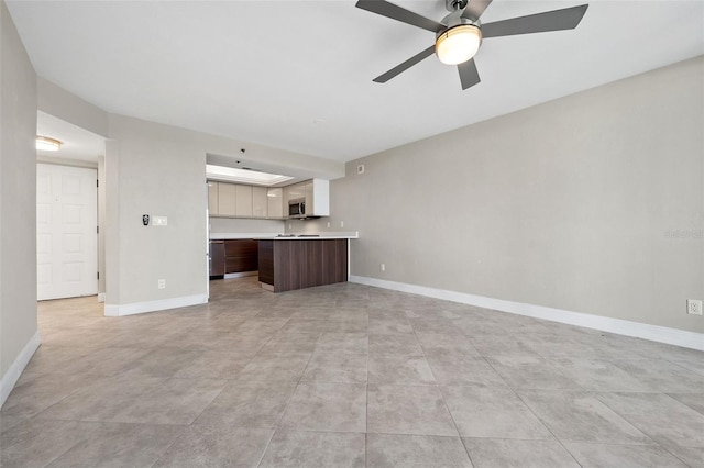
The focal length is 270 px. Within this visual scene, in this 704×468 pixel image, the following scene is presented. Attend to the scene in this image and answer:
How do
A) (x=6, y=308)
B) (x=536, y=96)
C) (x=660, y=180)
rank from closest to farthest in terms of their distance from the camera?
(x=6, y=308), (x=660, y=180), (x=536, y=96)

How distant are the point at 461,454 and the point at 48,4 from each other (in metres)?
3.55

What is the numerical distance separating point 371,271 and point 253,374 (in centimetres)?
355

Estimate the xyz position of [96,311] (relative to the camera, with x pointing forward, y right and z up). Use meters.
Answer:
(3.59, -3.41, -1.03)

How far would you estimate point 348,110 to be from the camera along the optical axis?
3.32m

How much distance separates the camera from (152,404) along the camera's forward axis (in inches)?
63.1

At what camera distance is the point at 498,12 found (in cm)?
186

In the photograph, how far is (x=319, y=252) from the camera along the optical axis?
5340mm

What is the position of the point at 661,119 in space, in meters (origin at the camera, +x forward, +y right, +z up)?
(2.50, 2.87, 1.07)

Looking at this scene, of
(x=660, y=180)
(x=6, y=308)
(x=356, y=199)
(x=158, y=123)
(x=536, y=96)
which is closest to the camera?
(x=6, y=308)

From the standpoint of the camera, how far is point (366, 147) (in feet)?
15.9

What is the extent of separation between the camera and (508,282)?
3475mm

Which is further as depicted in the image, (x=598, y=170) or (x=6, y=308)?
(x=598, y=170)

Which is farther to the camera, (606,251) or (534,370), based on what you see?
(606,251)

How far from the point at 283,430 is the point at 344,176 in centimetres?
504

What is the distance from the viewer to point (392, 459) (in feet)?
3.95

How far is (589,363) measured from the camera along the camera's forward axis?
212 cm

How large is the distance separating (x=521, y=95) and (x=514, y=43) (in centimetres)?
102

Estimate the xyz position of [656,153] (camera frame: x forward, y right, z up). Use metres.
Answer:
(2.52, 2.85, 0.76)

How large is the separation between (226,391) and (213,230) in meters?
5.65

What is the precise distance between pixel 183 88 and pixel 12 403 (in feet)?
9.14

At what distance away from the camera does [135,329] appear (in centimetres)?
292

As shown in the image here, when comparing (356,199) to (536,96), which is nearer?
(536,96)
